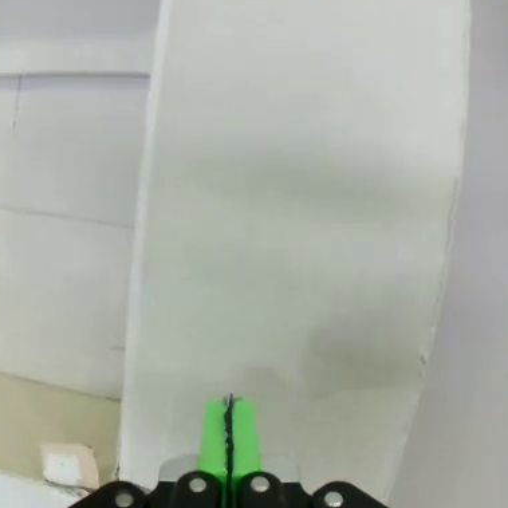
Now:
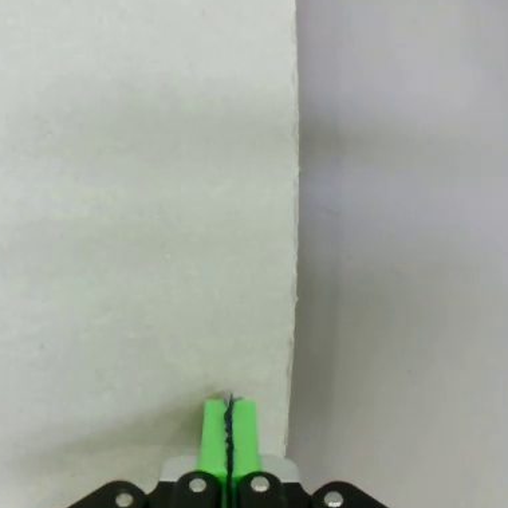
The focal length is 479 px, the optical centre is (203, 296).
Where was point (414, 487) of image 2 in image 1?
[438, 341]
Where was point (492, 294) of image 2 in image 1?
[495, 194]
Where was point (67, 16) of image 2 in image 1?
out of view
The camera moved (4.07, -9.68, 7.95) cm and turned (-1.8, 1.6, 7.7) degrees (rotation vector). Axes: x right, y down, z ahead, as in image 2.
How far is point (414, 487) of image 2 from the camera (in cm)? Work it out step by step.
In image 1: (438, 341)
Lens distortion: too large to triangulate
Depth by eye ≈ 21.5 cm
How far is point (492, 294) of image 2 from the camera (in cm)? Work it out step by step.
In image 1: (495, 194)
Lens distortion: too large to triangulate
Depth by eye ≈ 18.7 cm
